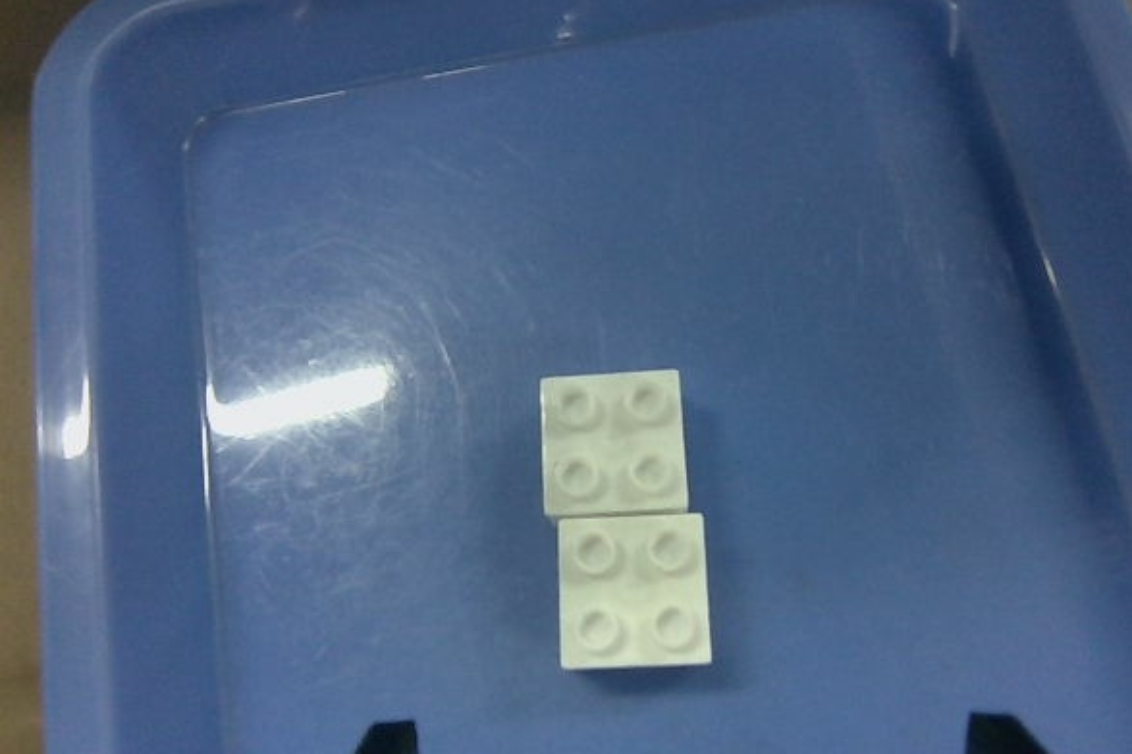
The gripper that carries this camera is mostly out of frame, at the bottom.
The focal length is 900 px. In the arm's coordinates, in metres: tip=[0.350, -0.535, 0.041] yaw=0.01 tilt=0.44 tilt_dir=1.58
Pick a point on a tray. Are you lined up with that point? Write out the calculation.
Tray: at (361, 193)
Where the gripper would land: (675, 734)
Offset right in the picture ~ -0.080 m
Offset up in the picture ~ 0.138 m
Picture right, in the arm's axes = (cos(yaw), sin(yaw)) = (cos(0.01), sin(0.01)) = (1.000, 0.010)
Picture up, in the arm's axes = (-sin(yaw), cos(yaw)) = (-0.010, 1.000)
Move = offset right * picture right + offset up * picture up = -0.080 * (1.000, 0.010) + 0.138 * (-0.010, 1.000) = (-0.081, 0.137) m
Target = tip + move = (0.350, -0.535) + (-0.081, 0.137) = (0.269, -0.398) m
Length of the move = sqrt((-0.081)**2 + 0.137**2) = 0.159 m
Lined up (within 0.02 m)? 0.159 >= 0.02, so no
